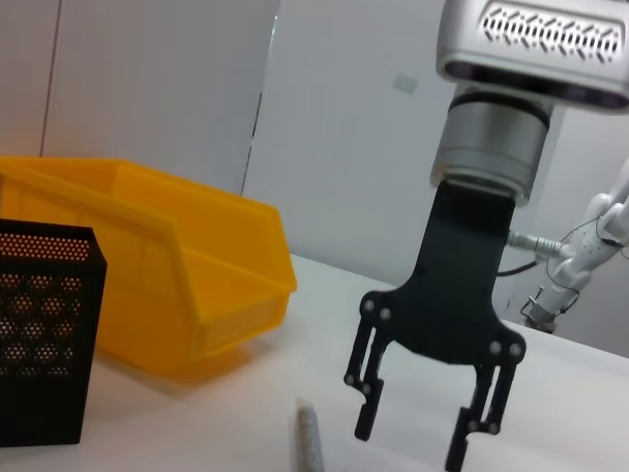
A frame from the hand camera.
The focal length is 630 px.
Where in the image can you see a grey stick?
(311, 443)
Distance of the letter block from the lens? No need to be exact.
I can't tell, because I don't see any letter block.
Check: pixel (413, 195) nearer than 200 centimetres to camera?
Yes
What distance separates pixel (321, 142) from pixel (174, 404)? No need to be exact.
54 centimetres
